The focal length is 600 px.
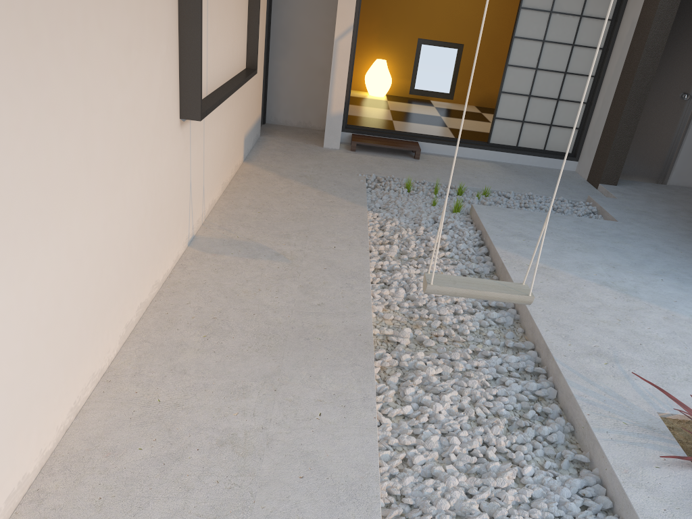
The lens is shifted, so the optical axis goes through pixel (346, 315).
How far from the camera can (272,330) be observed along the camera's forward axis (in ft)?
9.12

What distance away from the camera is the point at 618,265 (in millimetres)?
3904

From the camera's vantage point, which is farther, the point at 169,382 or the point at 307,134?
the point at 307,134

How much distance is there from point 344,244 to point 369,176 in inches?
65.5

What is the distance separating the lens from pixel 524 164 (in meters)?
6.41

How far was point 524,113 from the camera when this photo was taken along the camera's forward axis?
20.6 feet

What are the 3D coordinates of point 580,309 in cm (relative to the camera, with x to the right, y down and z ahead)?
(128, -4, 325)

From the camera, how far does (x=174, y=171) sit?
3.04m

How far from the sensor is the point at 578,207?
5.15 m

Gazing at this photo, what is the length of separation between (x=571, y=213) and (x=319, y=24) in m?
3.26

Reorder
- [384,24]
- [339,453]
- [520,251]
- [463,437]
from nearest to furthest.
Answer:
[339,453]
[463,437]
[520,251]
[384,24]

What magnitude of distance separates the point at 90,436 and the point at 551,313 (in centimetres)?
230

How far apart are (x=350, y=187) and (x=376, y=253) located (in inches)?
49.7

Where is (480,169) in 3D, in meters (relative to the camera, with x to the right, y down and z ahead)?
(1.36, -1.48, 6.00)

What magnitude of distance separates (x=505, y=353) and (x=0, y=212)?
7.40 feet

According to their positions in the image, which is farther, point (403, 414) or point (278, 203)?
point (278, 203)

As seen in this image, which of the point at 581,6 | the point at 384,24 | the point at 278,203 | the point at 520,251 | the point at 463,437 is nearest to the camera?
the point at 463,437

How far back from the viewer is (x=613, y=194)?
5.51m

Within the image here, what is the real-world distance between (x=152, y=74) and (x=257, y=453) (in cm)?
164

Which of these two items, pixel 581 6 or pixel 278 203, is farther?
pixel 581 6

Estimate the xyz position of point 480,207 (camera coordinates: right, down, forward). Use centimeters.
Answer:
(105, -85, 468)

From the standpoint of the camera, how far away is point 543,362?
9.41 ft

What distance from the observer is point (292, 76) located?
6448 millimetres
